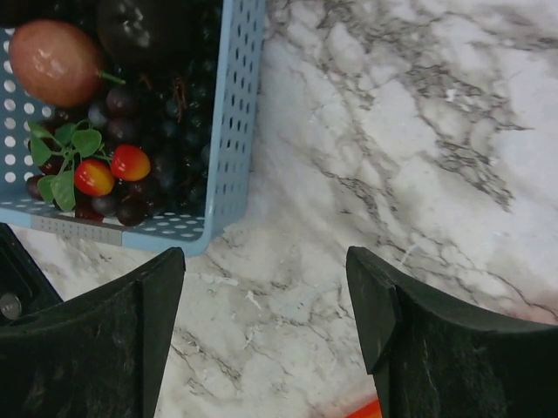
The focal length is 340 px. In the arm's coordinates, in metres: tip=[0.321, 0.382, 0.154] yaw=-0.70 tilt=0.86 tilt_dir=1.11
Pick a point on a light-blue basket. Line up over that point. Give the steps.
Light-blue basket: pixel (188, 232)
Where the gripper would land: (313, 224)
Gap right in the picture ≈ -0.075 m
Gap up in the picture ≈ -0.002 m
Picture right, in the arm's axes = (cos(yaw), sin(yaw)) = (cos(-0.70), sin(-0.70)) = (0.765, -0.644)
Picture up, in the arm's axes = (-sin(yaw), cos(yaw)) = (0.644, 0.765)
Move = gap right × picture right + gap up × picture up = -0.075 × (0.765, -0.644) + (-0.002) × (0.644, 0.765) = (-0.059, 0.047) m
New position = tip + move = (0.321, 0.382) + (-0.059, 0.047) = (0.262, 0.429) m
Distance to move = √((-0.059)² + 0.047²) = 0.075 m
Lined up before moving (within 0.02 m)? 0.075 ≥ 0.02, so no
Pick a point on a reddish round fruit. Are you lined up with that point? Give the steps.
Reddish round fruit: pixel (93, 180)
Where the gripper would land: (313, 224)
Gap right in the picture ≈ -0.135 m
Gap up in the picture ≈ 0.035 m
Picture right, in the arm's axes = (cos(yaw), sin(yaw)) = (cos(-0.70), sin(-0.70)) = (0.765, -0.644)
Picture up, in the arm's axes = (-sin(yaw), cos(yaw)) = (0.644, 0.765)
Move = gap right × picture right + gap up × picture up = -0.135 × (0.765, -0.644) + 0.035 × (0.644, 0.765) = (-0.081, 0.114) m
New position = tip + move = (0.321, 0.382) + (-0.081, 0.114) = (0.240, 0.496) m
Distance to move = √((-0.081)² + 0.114²) = 0.140 m
Lined up (within 0.02 m)? 0.140 ≥ 0.02, so no
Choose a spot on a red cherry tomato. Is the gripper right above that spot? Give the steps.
Red cherry tomato: pixel (131, 165)
Where the gripper would land: (313, 224)
Gap right in the picture ≈ -0.109 m
Gap up in the picture ≈ 0.044 m
Picture right, in the arm's axes = (cos(yaw), sin(yaw)) = (cos(-0.70), sin(-0.70)) = (0.765, -0.644)
Picture up, in the arm's axes = (-sin(yaw), cos(yaw)) = (0.644, 0.765)
Move = gap right × picture right + gap up × picture up = -0.109 × (0.765, -0.644) + 0.044 × (0.644, 0.765) = (-0.055, 0.104) m
New position = tip + move = (0.321, 0.382) + (-0.055, 0.104) = (0.266, 0.486) m
Distance to move = √((-0.055)² + 0.104²) = 0.118 m
Lined up (within 0.02 m)? 0.118 ≥ 0.02, so no
